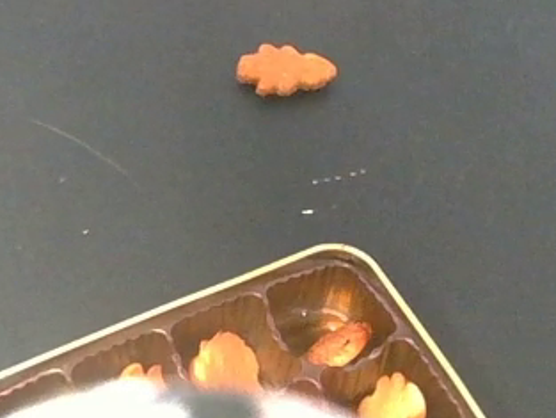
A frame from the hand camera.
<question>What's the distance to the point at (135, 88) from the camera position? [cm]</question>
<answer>Roughly 45.6 cm.</answer>
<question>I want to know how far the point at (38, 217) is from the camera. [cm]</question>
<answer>The camera is 39.3 cm from the point at (38, 217).</answer>
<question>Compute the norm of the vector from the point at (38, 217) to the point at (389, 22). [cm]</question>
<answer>25.4 cm</answer>
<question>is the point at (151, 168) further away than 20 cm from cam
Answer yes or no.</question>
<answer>Yes.</answer>
